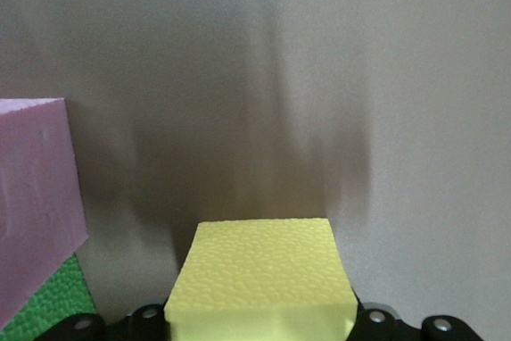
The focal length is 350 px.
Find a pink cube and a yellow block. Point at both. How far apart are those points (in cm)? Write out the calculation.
Pink cube: pixel (42, 218), depth ≈ 12.3 cm
Yellow block: pixel (262, 302), depth ≈ 10.8 cm
Difference across the image ≈ 8.3 cm
Depth difference = 12.3 - 10.8 = 1.5 cm
Straight-line distance = √(difference across the image² + depth difference²) = √(8.3² + 1.5²) = 8.4 cm
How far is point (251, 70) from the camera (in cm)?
14.1
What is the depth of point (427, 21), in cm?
14.1
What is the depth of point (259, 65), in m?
0.140
